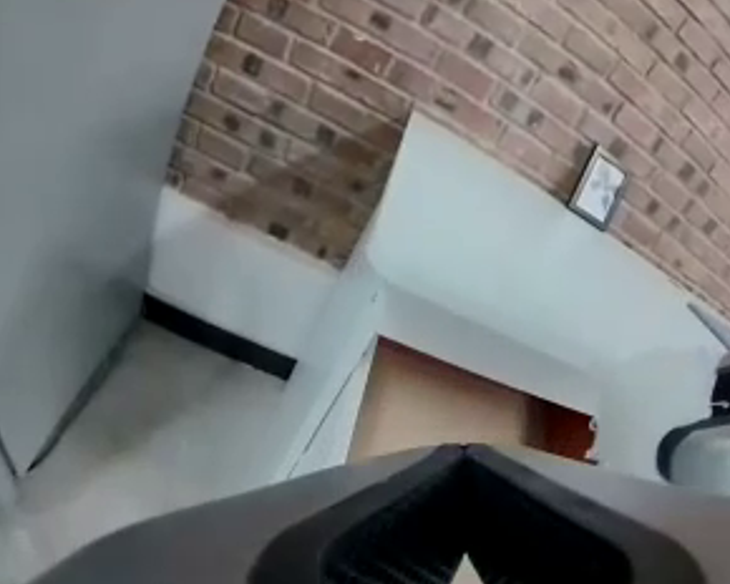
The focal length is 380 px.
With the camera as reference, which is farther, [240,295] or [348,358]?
[240,295]

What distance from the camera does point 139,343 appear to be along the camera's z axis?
0.903 meters

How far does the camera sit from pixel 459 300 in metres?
0.260

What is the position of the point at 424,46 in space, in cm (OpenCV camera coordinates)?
(9.1, -44.9, 61.3)

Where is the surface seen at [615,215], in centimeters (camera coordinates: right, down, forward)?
(56.7, -17.5, 73.6)

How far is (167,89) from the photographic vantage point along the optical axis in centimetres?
56.9

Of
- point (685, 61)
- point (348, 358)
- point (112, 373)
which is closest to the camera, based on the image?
point (348, 358)

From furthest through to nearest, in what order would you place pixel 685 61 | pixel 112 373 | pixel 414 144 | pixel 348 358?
pixel 112 373
pixel 685 61
pixel 414 144
pixel 348 358

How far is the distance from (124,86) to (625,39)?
856 mm

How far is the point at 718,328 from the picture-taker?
19.38 inches

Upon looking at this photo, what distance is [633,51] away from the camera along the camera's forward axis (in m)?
0.542

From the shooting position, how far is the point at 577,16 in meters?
0.531

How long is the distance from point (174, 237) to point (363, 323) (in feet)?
2.434

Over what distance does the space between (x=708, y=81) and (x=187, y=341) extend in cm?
137.4

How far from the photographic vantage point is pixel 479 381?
1.486 ft

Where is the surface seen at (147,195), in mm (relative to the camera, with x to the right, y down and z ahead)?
(-425, -178, 707)

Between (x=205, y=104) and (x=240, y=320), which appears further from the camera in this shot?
(x=240, y=320)

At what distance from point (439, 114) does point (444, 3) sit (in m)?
0.207

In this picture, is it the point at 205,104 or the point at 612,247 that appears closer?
the point at 612,247

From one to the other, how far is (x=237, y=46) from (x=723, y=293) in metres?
1.387

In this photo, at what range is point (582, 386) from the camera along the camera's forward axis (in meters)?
0.287

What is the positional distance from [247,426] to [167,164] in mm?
583

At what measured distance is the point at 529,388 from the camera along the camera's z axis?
0.962ft
